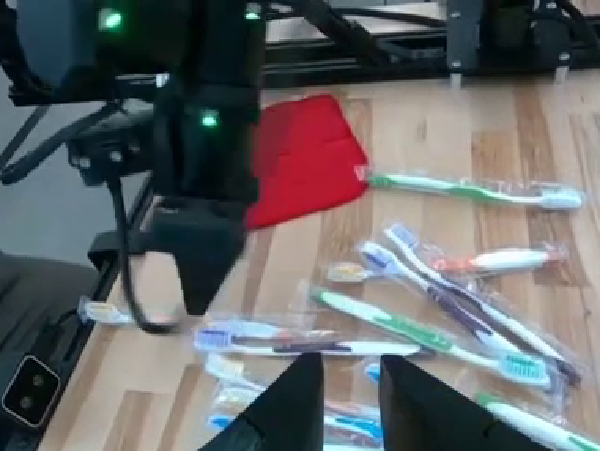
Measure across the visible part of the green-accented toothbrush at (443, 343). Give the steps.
Actual size ≈ 17.0 cm
Opposite edges: (326, 305), (550, 378)
Size in pixels = √((550 − 326)² + (378 − 305)²) = 236 px
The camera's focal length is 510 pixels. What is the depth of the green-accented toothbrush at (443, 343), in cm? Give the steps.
Distance = focal length × actual size / size in pixels = 510 × 17.0 / 236 = 36.7 cm
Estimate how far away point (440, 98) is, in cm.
55.5
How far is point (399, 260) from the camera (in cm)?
42.9
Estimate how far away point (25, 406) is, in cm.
36.9
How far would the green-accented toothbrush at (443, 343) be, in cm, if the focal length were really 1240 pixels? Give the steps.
Distance = focal length × actual size / size in pixels = 1240 × 17.0 / 236 = 89.3 cm
